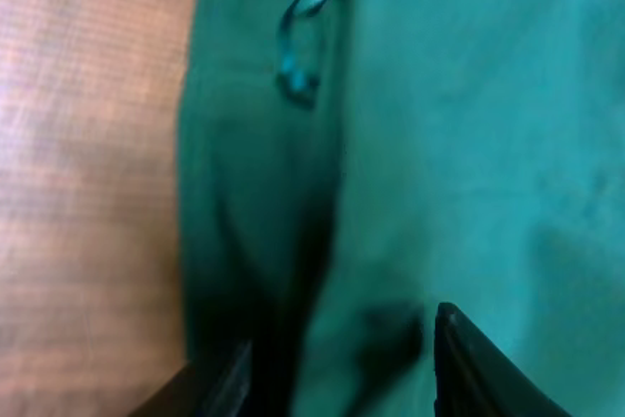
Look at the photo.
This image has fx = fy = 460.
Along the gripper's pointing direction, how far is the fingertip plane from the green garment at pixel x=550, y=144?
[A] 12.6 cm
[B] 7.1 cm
B
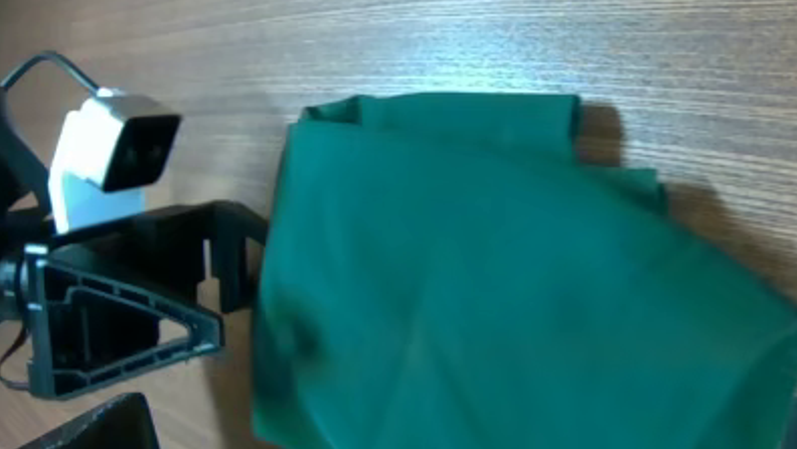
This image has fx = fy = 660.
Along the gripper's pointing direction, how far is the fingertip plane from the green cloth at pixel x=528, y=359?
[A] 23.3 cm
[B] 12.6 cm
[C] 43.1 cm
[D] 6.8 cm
B
